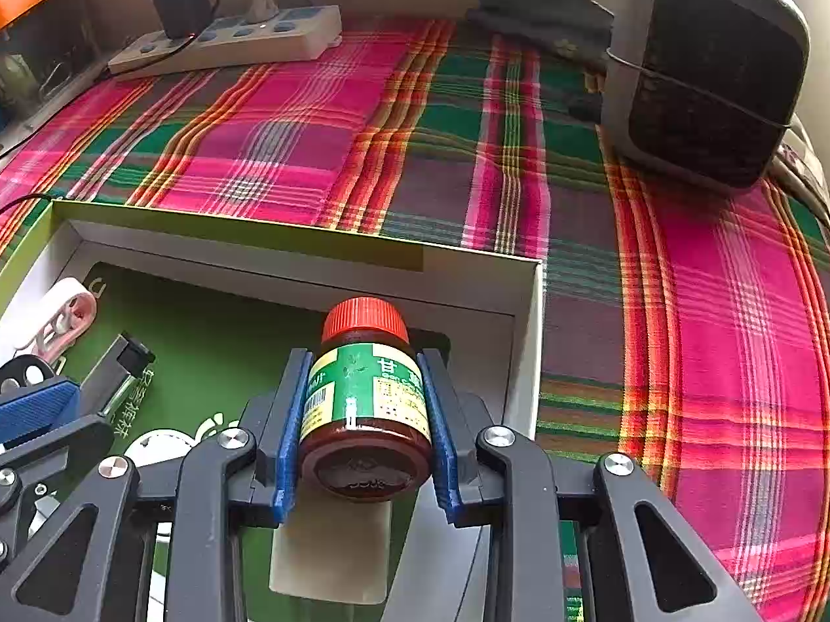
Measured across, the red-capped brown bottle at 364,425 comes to three centimetres.
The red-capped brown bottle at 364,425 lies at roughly eight centimetres from the camera.
